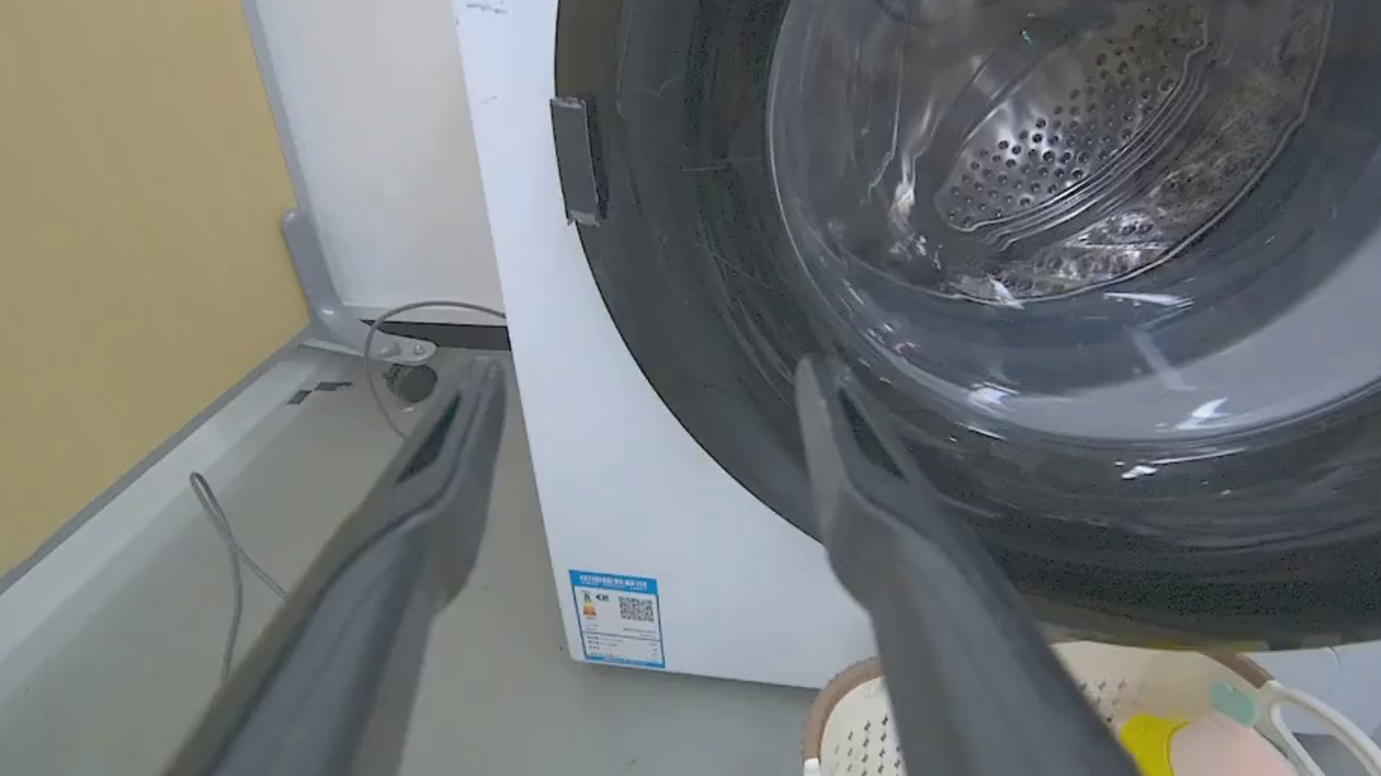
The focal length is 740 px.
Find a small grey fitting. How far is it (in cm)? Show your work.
Pixel: (577, 157)
Edge pixels: (571, 98), (588, 225)
Apparent size = √((588 − 571)² + (225 − 98)²) = 128 px
True size ≈ 6.1 cm
Depth = focal length × true size ÷ apparent size = 740 × 6.1 ÷ 128 = 35.3 cm
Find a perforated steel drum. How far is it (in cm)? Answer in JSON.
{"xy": [1064, 145], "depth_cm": 39.3}
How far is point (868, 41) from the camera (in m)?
0.371
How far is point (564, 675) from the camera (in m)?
0.654
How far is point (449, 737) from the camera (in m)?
0.612
